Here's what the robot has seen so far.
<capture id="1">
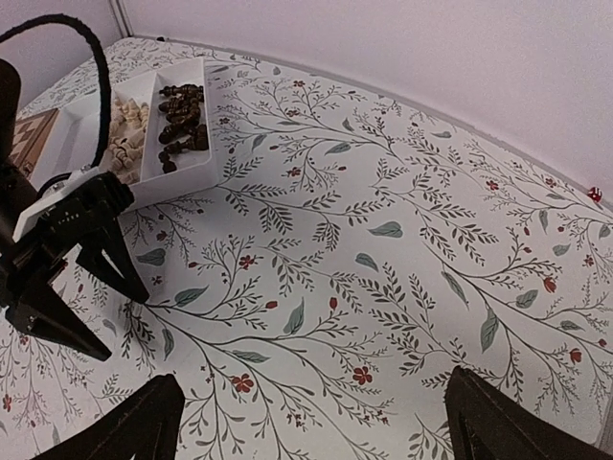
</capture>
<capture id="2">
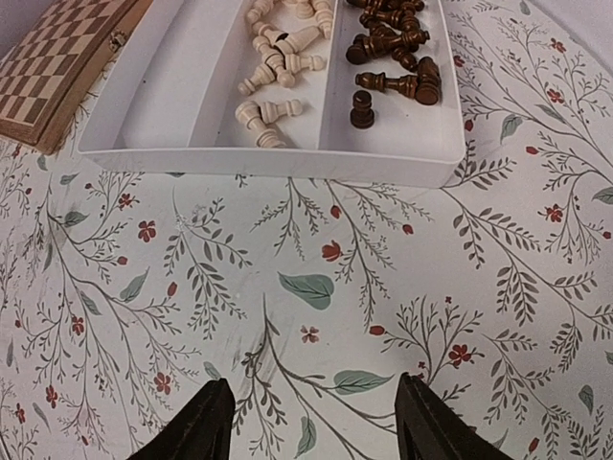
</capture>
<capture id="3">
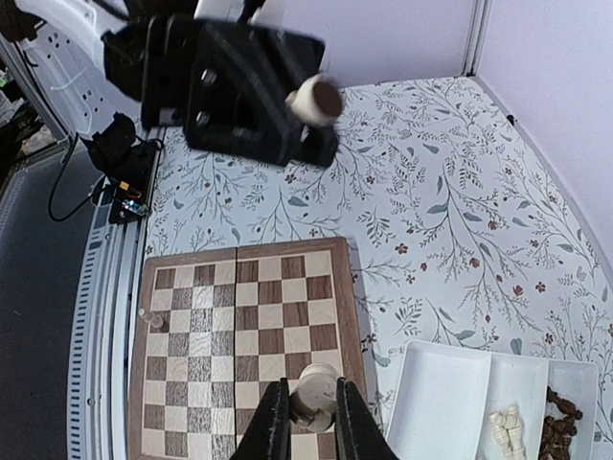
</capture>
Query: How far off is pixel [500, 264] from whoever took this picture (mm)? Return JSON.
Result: {"result_mm": 397}
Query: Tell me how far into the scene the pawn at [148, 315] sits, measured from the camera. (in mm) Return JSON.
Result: {"result_mm": 350}
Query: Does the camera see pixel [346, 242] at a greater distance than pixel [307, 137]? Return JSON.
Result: {"result": true}
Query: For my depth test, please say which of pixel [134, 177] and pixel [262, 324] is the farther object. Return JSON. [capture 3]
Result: {"result": "pixel [134, 177]"}
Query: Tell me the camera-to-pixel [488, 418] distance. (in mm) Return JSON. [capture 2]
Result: {"result_mm": 148}
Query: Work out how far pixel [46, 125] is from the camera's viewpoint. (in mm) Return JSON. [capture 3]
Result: {"result_mm": 615}
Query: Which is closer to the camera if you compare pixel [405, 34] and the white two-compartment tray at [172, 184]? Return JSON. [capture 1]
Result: {"result": "white two-compartment tray at [172, 184]"}
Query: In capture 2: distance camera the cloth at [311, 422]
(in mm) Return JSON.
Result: {"result_mm": 162}
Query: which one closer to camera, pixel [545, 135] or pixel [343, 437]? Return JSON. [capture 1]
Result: {"result": "pixel [343, 437]"}
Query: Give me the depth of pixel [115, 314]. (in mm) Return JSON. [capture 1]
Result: {"result_mm": 258}
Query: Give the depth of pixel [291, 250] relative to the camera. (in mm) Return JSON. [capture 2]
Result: {"result_mm": 192}
